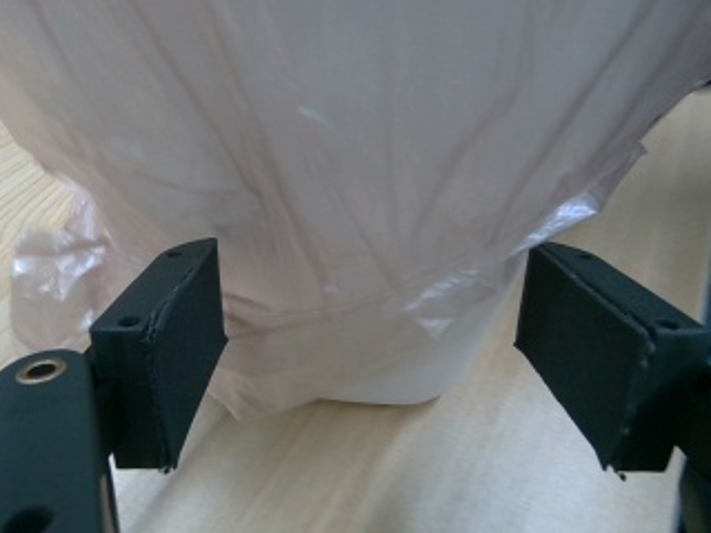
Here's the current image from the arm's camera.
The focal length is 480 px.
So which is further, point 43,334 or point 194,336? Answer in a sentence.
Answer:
Given point 43,334 and point 194,336, the farther one from the lens is point 43,334.
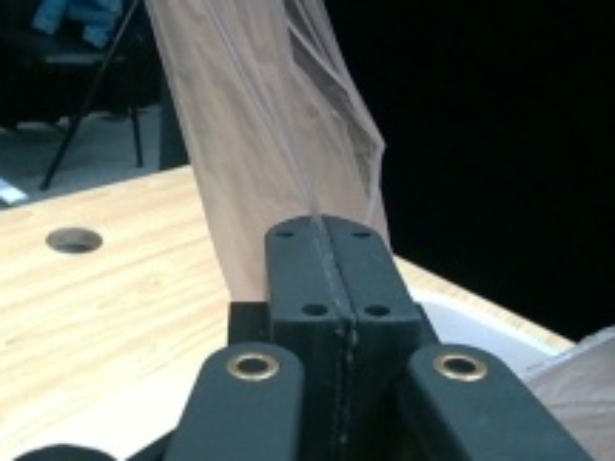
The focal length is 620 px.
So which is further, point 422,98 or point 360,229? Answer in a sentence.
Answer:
Given point 422,98 and point 360,229, the farther one from the lens is point 422,98.
